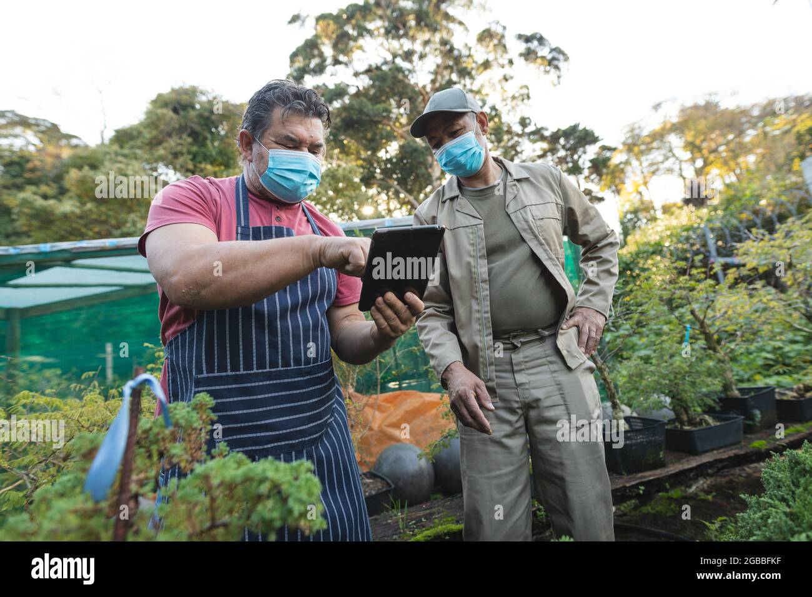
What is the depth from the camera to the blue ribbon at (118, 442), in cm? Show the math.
Edges: (152, 375), (98, 501)
Actual size across the line of sight ≈ 18.0 cm
Apparent size = √((152 - 98)² + (501 - 375)²) = 137 px
Focal length ≈ 480 px
Distance = focal length · actual size / apparent size = 480 · 18.0 / 137 = 63.1 cm
